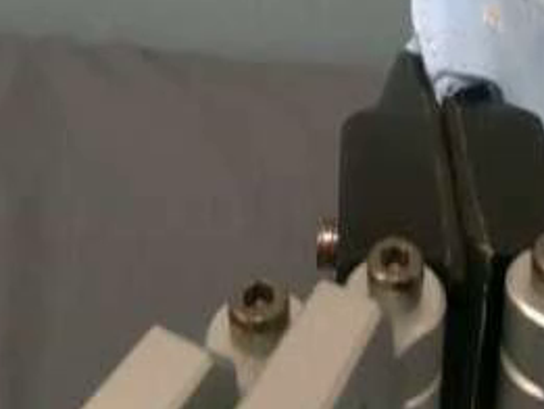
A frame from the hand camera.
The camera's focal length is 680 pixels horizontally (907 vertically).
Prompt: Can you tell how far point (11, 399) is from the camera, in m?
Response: About 0.287 metres

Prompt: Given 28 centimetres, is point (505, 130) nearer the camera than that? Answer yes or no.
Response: Yes

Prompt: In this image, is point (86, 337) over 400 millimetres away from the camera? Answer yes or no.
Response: No

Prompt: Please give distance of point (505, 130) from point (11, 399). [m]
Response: About 0.231 metres

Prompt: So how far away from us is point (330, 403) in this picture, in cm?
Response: About 7.1 centimetres

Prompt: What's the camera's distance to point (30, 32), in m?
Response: About 0.500 metres

